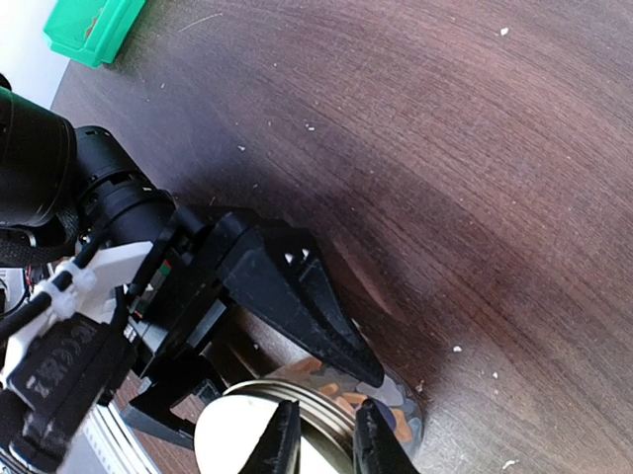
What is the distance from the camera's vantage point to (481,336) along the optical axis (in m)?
0.129

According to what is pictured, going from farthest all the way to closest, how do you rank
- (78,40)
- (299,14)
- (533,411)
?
(78,40) → (299,14) → (533,411)

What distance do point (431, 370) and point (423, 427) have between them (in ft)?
0.097

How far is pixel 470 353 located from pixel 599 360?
0.061 metres

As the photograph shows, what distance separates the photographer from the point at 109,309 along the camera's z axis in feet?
0.385

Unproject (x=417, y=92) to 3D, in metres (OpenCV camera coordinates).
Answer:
(0.046, -0.068, 0.146)

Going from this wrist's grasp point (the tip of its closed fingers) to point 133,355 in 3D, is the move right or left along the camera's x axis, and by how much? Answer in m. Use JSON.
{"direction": "left", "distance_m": 0.064}

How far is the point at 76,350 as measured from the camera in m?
0.073

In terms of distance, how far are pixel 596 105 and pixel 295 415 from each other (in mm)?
170

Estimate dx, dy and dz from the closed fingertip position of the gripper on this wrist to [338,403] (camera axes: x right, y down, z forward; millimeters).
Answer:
(4, 2, 11)

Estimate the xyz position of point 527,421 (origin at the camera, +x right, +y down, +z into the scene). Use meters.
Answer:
(0.092, 0.083, 0.114)

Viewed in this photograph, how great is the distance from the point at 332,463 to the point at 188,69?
0.875 ft

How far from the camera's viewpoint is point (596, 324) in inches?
4.11

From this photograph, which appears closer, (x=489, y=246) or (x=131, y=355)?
(x=131, y=355)

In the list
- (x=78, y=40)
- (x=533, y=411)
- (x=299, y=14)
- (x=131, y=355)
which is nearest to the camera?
(x=131, y=355)

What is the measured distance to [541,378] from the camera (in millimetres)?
114

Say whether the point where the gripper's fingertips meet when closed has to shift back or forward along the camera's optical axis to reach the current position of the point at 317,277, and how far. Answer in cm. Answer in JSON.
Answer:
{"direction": "forward", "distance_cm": 5.8}

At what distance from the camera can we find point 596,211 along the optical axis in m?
0.107

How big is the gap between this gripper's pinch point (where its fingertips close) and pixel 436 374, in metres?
0.067

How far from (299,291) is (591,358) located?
0.129 meters

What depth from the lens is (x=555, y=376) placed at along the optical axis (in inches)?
4.37

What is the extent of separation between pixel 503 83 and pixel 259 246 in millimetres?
128

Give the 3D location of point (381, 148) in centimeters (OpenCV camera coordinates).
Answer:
(2.8, -4.1, 15.4)

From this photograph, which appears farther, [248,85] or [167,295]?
[248,85]

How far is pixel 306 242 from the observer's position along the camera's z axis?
150 mm

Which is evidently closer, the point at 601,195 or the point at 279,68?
the point at 601,195

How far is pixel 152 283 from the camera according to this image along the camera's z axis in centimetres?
12.5
